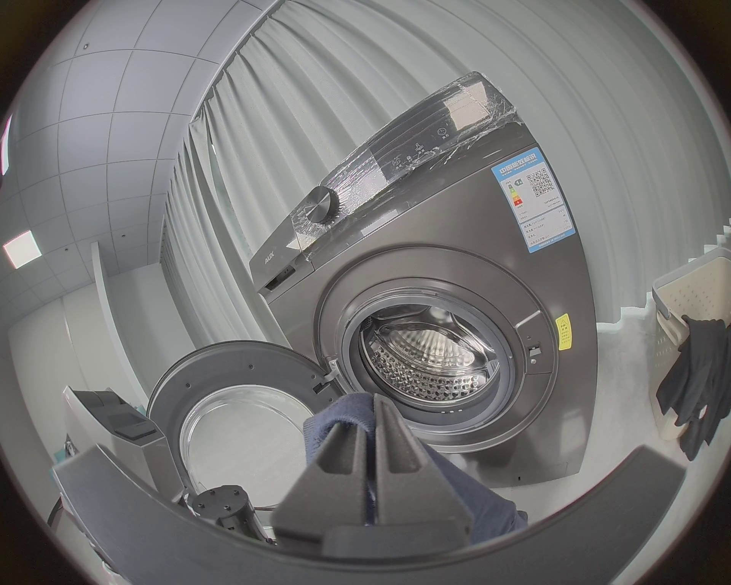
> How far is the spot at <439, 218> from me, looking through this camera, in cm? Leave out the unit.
23.0
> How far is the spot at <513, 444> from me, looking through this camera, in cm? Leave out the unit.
27.2
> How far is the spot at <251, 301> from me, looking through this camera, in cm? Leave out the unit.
129.5
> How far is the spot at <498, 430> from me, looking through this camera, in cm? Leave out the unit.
29.1
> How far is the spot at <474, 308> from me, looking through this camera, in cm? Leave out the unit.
25.0
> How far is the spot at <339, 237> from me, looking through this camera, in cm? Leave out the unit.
30.2
